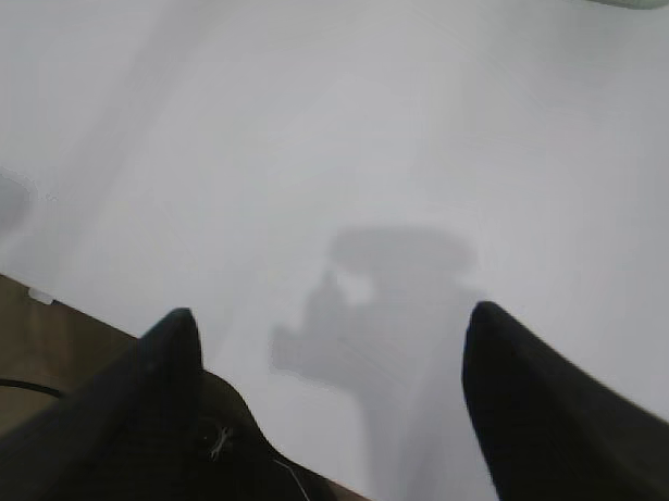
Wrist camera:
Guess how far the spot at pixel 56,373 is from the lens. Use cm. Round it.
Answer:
107 cm
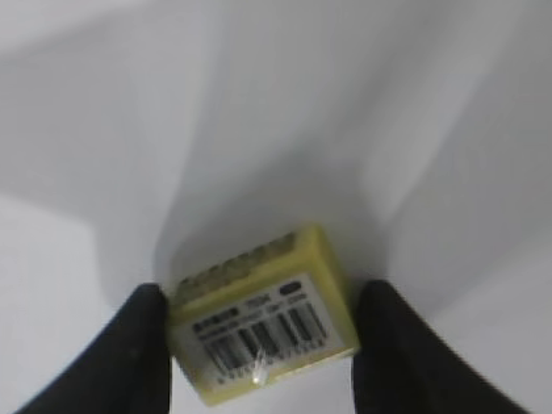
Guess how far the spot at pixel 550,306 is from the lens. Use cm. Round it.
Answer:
11 cm
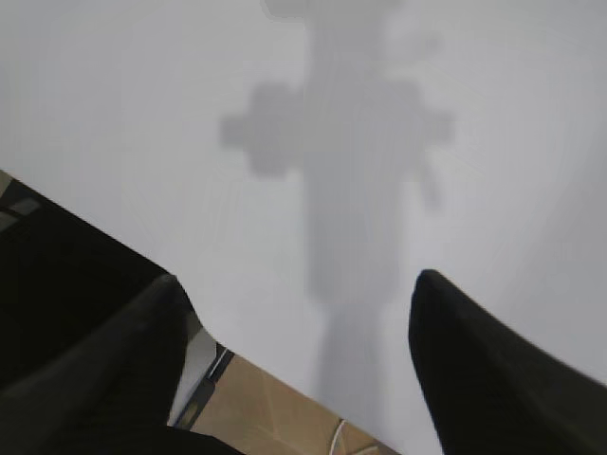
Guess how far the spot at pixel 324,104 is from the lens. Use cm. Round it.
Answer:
30 cm
